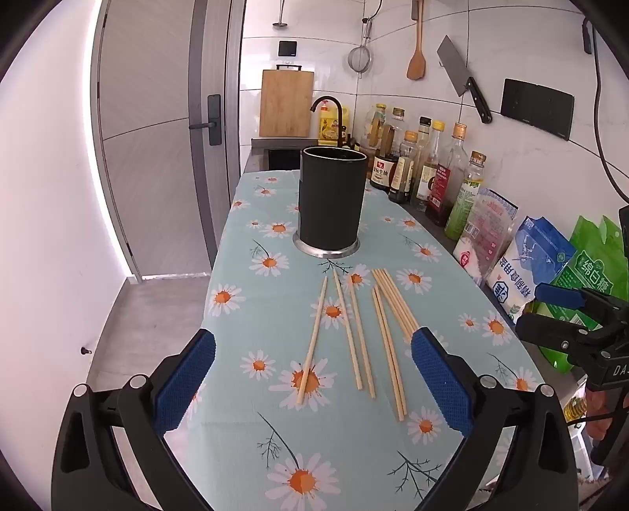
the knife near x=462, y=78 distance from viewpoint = 37.9 centimetres
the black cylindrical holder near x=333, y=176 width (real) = 10.0 centimetres
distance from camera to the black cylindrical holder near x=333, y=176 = 32.6 centimetres
